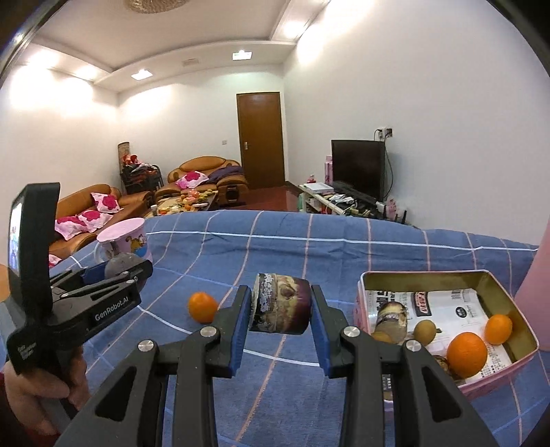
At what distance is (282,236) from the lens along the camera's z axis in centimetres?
31.6

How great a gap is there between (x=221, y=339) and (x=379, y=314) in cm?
16.3

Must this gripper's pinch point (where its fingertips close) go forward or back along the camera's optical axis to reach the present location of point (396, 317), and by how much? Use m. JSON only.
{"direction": "forward", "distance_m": 0.035}

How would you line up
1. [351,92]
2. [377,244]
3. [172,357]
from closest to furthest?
1. [172,357]
2. [377,244]
3. [351,92]

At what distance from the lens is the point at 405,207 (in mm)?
1305

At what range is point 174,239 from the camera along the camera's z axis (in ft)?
1.245

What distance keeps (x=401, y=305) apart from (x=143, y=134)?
4831 mm

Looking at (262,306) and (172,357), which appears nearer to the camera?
(172,357)

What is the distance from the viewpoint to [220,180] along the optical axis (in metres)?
3.207

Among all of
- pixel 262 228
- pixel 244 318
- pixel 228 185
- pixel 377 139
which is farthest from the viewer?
pixel 228 185

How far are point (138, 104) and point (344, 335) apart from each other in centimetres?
506.3

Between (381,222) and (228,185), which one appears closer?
(381,222)

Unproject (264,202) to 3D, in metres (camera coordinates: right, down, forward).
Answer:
(-0.217, -0.594, 3.566)

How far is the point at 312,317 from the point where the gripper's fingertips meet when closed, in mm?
34

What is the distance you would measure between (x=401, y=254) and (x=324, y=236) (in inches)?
4.51

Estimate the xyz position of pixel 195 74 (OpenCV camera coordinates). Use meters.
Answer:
(-1.675, -3.345, 3.140)

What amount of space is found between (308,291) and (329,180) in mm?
2308

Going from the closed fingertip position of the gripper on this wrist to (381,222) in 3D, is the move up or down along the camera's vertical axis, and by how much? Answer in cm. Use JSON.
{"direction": "up", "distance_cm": 5.8}

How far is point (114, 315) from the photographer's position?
10.3cm

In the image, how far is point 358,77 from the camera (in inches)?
56.17

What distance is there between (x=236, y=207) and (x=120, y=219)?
5.922 ft

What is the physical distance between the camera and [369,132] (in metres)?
1.542

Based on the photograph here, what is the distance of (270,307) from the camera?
10.0 centimetres

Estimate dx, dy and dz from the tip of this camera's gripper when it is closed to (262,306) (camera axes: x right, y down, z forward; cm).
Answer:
(-0.8, -0.2, -2.9)

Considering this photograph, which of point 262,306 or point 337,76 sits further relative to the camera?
point 337,76

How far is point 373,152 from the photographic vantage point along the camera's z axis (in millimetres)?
1344

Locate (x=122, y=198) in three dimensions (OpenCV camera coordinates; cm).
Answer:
(-267.6, -66.9, 288.7)
